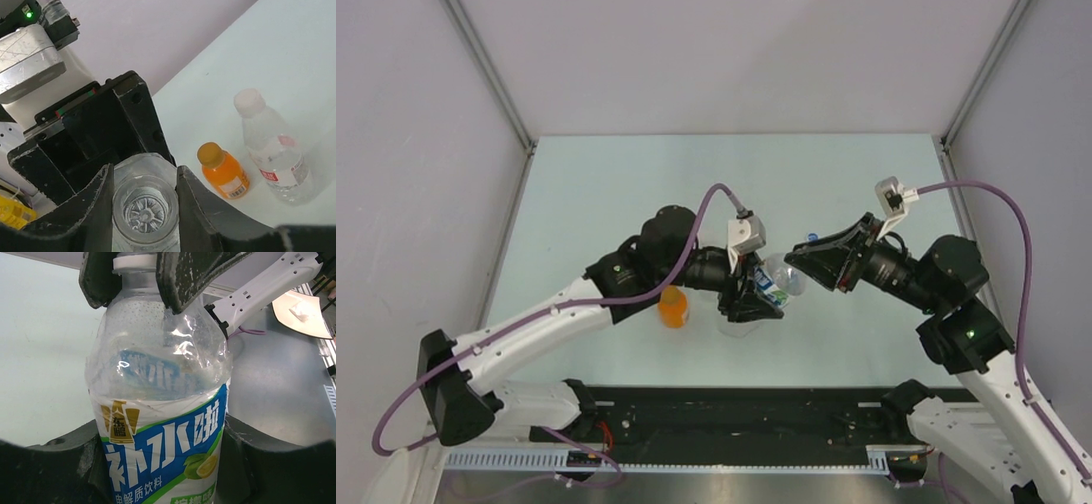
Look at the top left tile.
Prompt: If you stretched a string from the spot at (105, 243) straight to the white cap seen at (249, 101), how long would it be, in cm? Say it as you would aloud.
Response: twenty-eight centimetres

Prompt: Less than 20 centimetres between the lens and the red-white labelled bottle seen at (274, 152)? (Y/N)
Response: N

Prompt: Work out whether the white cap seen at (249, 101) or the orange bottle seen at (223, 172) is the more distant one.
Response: the orange bottle

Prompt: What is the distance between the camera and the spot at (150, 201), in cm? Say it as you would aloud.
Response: fourteen centimetres

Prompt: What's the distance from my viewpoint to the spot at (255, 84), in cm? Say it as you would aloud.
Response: sixty-eight centimetres

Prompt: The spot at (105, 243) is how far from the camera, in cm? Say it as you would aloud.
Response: ten centimetres

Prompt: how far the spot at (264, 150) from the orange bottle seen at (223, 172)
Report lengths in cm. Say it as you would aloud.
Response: eleven centimetres

